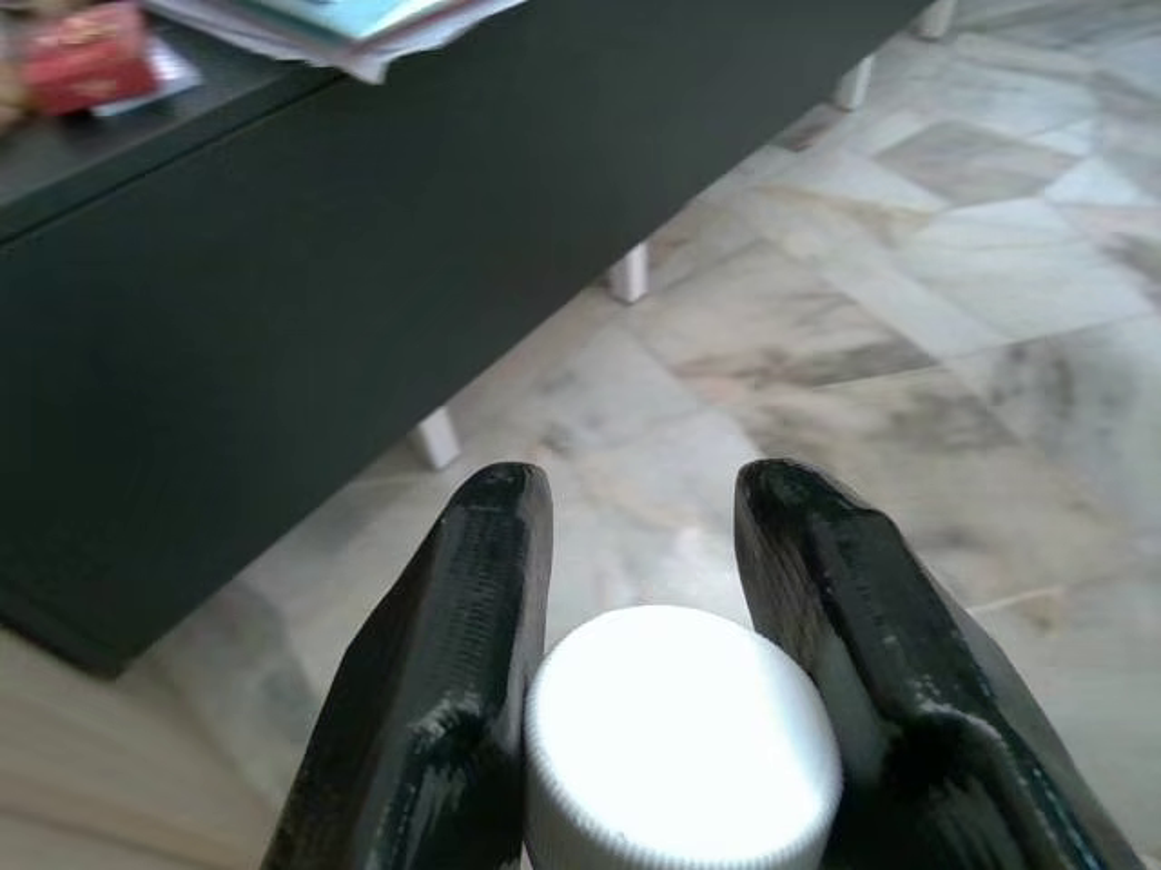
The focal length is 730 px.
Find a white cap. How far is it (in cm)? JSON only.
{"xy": [681, 734], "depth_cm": 6.1}
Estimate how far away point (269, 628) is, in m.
0.815
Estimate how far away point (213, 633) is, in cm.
81.4
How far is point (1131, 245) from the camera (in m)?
1.146
